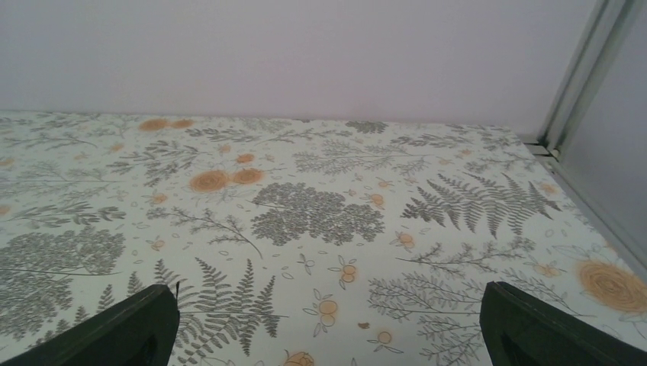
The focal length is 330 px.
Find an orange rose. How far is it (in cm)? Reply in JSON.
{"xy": [207, 182], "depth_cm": 34.9}
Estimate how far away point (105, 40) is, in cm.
43.2
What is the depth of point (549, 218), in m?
0.303
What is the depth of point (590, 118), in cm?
40.4
